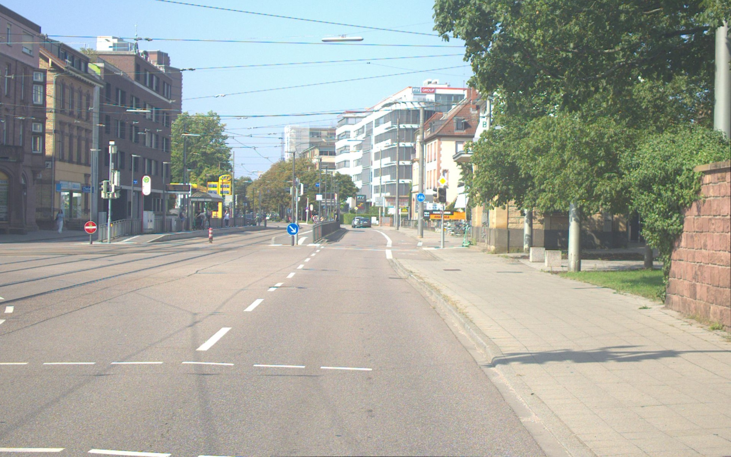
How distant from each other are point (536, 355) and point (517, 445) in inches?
205

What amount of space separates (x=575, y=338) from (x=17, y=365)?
257 inches

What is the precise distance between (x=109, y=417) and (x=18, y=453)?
1323 mm

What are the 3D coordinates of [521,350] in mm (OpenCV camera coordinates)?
(1737, 1385, 14349)

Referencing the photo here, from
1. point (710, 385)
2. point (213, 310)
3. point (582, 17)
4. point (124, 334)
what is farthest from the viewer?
point (582, 17)

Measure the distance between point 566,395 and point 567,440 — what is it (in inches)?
89.6

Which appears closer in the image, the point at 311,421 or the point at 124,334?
the point at 311,421

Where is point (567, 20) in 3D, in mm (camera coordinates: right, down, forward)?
(3665, -3619, 23340)

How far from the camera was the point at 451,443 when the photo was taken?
28.7 ft

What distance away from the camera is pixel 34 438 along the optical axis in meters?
8.64

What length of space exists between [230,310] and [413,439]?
11639 mm

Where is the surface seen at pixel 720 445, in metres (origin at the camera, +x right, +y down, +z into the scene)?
(2.38, 1.46, 8.68)

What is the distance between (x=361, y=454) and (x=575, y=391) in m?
3.75

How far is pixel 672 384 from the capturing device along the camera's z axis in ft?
39.0

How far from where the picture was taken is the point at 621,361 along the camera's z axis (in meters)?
13.5

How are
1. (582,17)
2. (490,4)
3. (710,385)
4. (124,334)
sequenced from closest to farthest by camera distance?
1. (710,385)
2. (124,334)
3. (582,17)
4. (490,4)

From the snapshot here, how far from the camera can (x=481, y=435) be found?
9.28 metres

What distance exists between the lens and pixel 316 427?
9.37 m

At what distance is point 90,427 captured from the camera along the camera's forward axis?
9.12 metres

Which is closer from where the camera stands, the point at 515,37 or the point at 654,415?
the point at 654,415

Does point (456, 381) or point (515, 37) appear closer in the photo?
point (456, 381)

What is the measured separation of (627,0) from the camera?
22.6 m

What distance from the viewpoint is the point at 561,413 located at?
10.4 m
